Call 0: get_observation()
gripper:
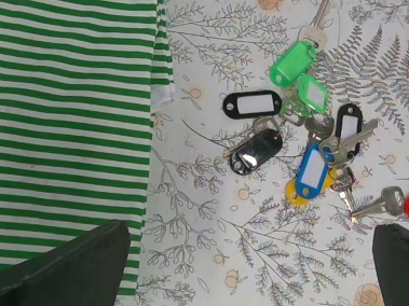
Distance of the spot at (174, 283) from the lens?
approximately 318 mm
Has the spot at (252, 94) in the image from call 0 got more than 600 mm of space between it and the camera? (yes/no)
no
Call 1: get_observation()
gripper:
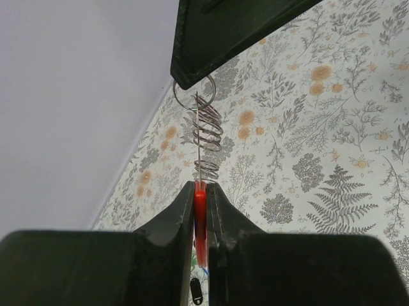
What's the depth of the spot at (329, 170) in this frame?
approximately 435 mm
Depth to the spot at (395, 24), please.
approximately 472 mm
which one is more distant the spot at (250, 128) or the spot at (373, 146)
the spot at (250, 128)
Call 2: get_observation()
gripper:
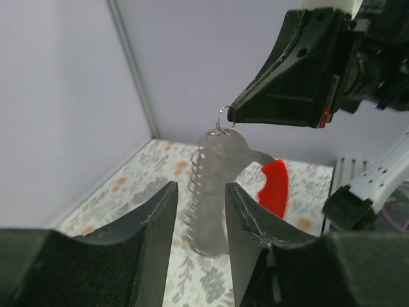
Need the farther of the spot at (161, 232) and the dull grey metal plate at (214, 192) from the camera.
the dull grey metal plate at (214, 192)
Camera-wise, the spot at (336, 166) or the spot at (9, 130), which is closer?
the spot at (9, 130)
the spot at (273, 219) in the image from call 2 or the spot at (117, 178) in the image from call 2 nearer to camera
the spot at (273, 219) in the image from call 2
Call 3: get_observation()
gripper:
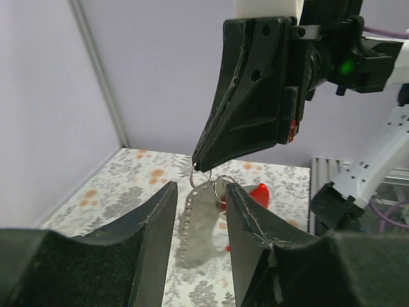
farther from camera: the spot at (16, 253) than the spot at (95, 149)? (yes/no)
no
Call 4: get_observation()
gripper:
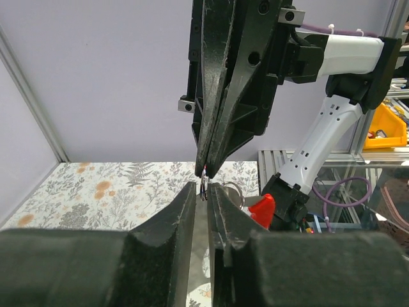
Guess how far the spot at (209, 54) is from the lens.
approximately 160 mm
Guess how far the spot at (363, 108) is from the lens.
approximately 463 mm
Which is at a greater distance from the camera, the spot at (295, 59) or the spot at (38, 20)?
the spot at (38, 20)
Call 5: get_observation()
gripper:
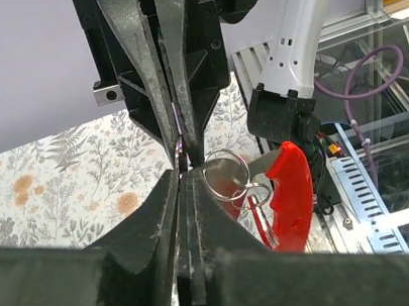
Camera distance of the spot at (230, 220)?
approximately 96 mm
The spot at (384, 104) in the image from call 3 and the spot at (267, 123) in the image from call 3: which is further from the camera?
the spot at (384, 104) in the image from call 3
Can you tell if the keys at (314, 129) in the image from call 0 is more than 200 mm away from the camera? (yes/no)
yes
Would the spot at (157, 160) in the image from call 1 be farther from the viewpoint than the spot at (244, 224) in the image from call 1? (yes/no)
yes
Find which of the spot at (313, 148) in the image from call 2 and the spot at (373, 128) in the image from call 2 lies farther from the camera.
the spot at (313, 148) in the image from call 2
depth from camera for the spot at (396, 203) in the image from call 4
approximately 613 mm
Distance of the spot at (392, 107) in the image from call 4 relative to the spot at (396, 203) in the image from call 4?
approximately 545 mm
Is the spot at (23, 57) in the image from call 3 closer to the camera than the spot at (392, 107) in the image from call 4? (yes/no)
yes
